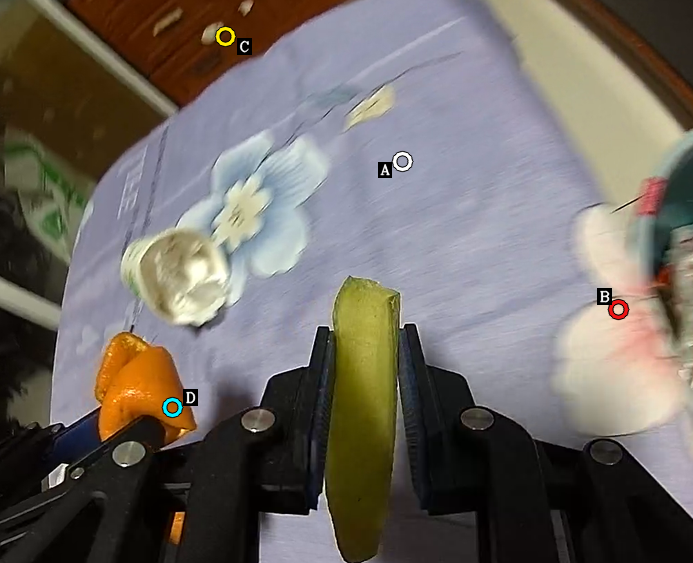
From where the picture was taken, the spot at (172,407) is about 7.0 inches away.
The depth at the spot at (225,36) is 47.7 inches.
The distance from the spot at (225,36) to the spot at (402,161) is 50.1 inches.
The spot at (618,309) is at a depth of 6.8 inches.
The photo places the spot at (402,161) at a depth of 10.8 inches.
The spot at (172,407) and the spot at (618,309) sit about 8.4 inches from each other.
